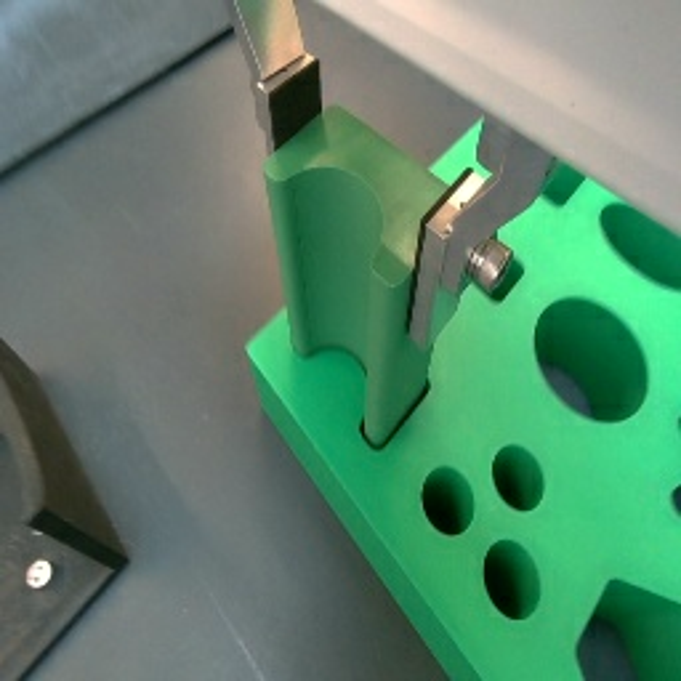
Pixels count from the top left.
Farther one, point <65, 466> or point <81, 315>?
point <81, 315>
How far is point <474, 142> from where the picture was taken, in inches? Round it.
approximately 10 in
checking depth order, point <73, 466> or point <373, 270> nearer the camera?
point <373, 270>
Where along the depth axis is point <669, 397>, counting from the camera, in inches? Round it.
approximately 7 in
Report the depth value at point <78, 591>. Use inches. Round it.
approximately 8 in
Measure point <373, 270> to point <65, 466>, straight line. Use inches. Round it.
approximately 7 in
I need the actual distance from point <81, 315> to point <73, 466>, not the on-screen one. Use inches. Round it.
approximately 4 in
